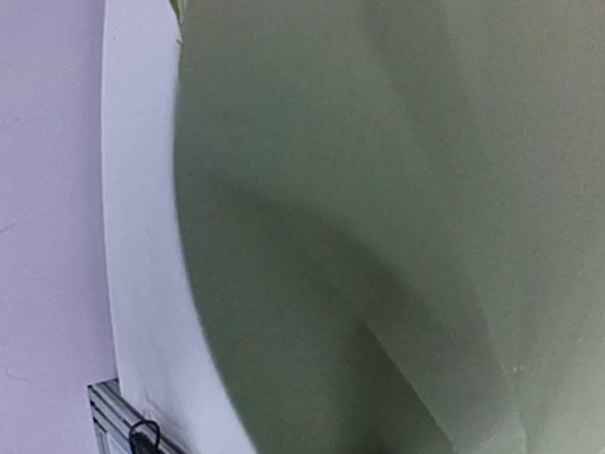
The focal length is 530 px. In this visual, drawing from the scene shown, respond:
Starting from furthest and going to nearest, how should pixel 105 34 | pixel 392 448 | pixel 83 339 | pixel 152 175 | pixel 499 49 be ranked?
pixel 83 339
pixel 105 34
pixel 152 175
pixel 499 49
pixel 392 448

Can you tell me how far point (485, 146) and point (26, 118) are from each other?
19.45 inches

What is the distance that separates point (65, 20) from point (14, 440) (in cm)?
50.2

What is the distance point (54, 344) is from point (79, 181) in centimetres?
19.7

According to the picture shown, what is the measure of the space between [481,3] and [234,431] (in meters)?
0.39

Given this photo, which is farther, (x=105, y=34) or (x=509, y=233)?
(x=105, y=34)

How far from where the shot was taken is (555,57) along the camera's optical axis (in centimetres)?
20.4

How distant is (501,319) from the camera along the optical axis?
221 millimetres

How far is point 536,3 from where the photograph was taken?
20.5 cm

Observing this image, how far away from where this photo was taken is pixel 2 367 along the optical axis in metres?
0.54

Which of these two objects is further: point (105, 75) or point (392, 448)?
point (105, 75)

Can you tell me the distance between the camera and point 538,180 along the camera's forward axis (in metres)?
0.21

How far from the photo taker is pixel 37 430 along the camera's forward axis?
58.0 centimetres

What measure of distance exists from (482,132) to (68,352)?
0.56 meters

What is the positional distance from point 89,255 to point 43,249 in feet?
0.20

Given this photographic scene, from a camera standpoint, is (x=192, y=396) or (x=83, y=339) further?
(x=83, y=339)

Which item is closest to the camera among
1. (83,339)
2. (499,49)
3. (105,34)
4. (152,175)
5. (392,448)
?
(392,448)

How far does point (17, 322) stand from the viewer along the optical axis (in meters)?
0.55

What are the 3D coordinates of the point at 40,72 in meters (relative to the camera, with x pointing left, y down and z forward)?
(0.291, -0.168, 0.520)

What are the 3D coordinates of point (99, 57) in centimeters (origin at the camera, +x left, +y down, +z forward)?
(23.8, -19.5, 56.4)

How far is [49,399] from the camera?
58.9 centimetres

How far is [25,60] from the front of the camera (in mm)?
505

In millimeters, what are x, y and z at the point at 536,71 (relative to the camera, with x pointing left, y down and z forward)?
(-101, -69, 209)
